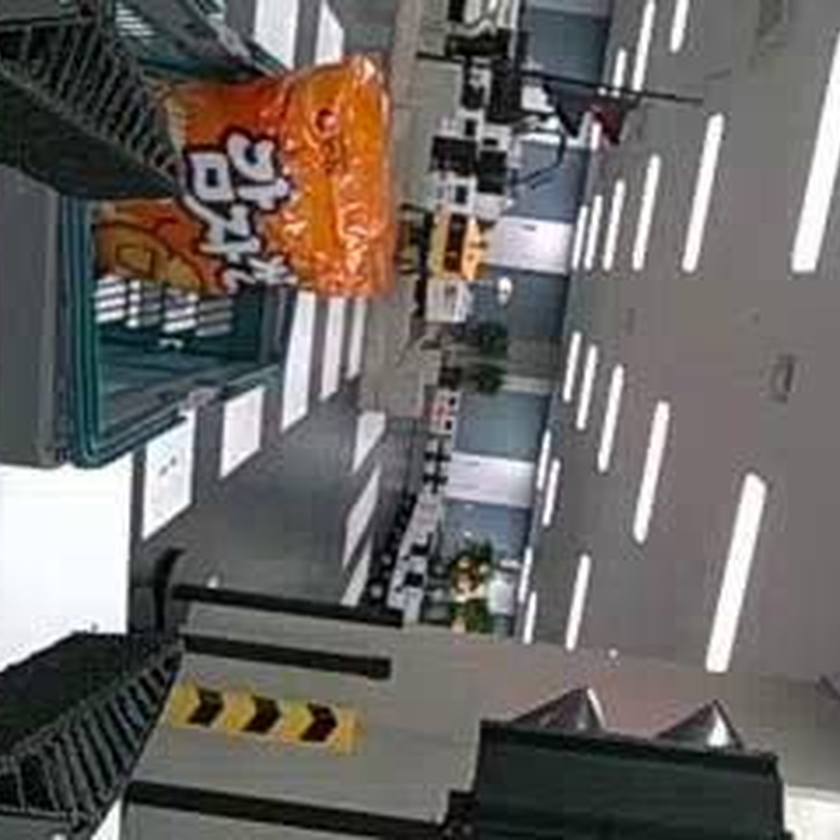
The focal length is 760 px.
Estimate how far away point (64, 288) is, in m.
0.272
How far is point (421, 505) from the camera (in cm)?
1167.2
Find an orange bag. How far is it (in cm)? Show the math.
Location: (281, 215)
Edges: (243, 85), (243, 281)
Size in pixels = 281 - 85 = 196 px
Real size ≈ 12.3 cm
Distance from the camera = focal length × real size / size in pixels = 760 × 12.3 / 196 = 47.7 cm
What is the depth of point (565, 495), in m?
10.615
